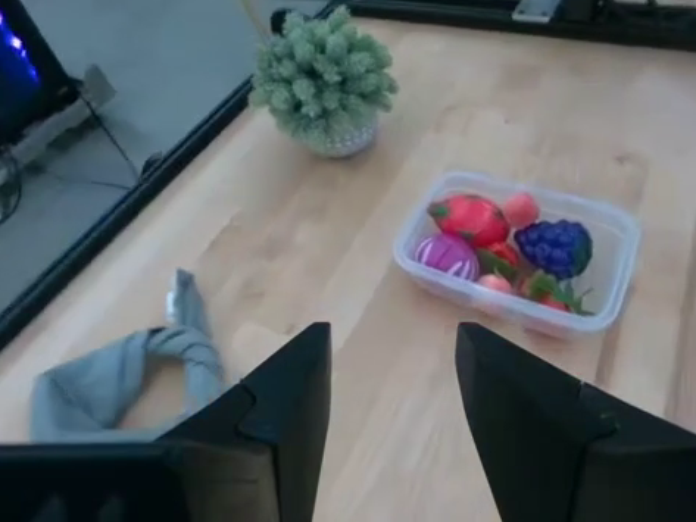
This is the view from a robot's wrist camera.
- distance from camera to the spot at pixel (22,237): 1.91 m
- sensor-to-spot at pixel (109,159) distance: 2.11 m
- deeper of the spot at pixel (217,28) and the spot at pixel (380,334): the spot at pixel (217,28)
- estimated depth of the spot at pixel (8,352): 0.46 m
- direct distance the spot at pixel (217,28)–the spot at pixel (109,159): 1.03 m
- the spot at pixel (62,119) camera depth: 2.13 m
